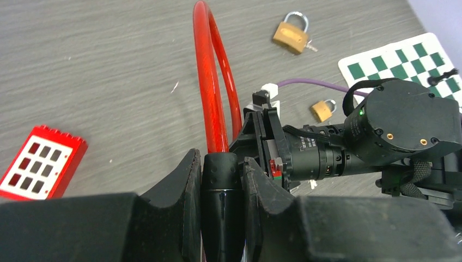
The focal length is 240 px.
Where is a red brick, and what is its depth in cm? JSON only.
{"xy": [41, 164], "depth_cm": 31.1}
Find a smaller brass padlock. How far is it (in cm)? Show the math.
Pixel: (324, 109)
Endpoints: (320, 101), (329, 118)
Span in pixels = √((329 − 320)² + (118 − 101)²) = 19 px
True span ≈ 3.7 cm
Distance from the camera = focal length × true span / span in pixels = 240 × 3.7 / 19 = 46.7 cm
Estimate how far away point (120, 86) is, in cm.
39.4
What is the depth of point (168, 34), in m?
0.440
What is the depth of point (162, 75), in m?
0.417
